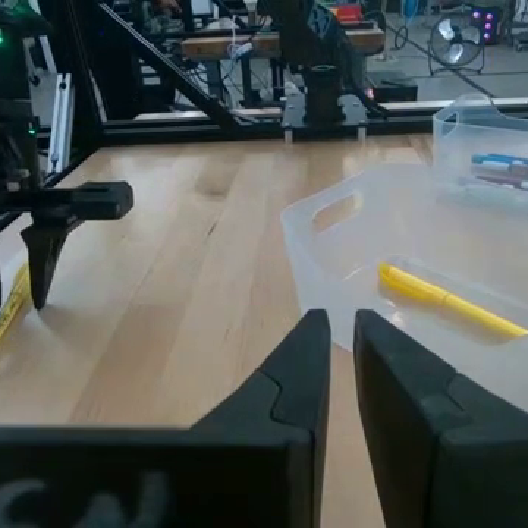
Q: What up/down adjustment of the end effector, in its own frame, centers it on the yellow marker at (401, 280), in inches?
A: For the arm to point straight at the yellow marker at (401, 280), its up/down shift in gripper coordinates is 3.5 in down.
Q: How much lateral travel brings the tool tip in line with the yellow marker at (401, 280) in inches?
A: 2.8 in to the right to line up with the yellow marker at (401, 280).
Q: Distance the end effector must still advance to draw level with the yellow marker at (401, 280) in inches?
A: About 9.8 in.
